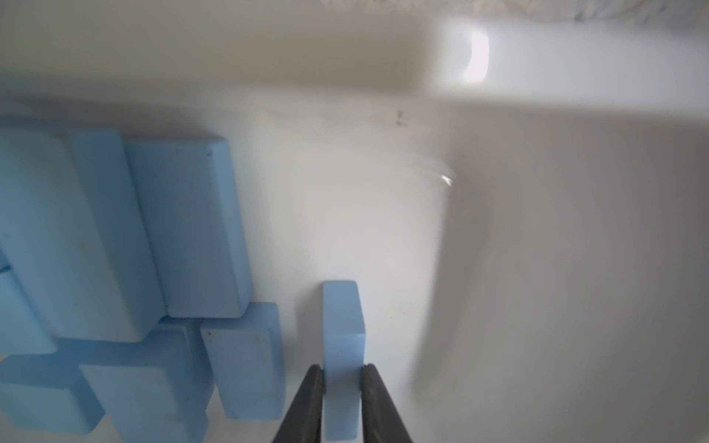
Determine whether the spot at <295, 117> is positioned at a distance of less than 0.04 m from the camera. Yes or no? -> no
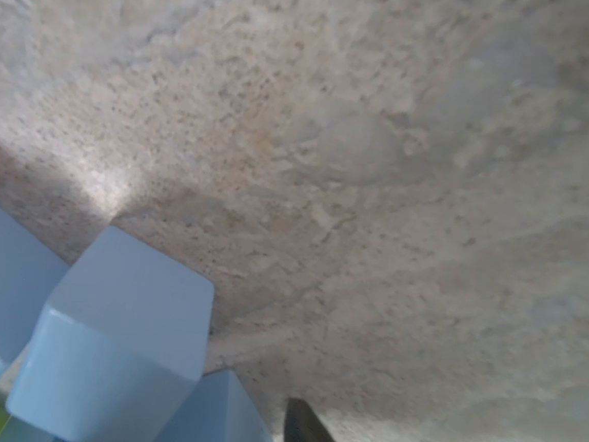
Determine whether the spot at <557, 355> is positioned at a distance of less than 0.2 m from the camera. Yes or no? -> yes
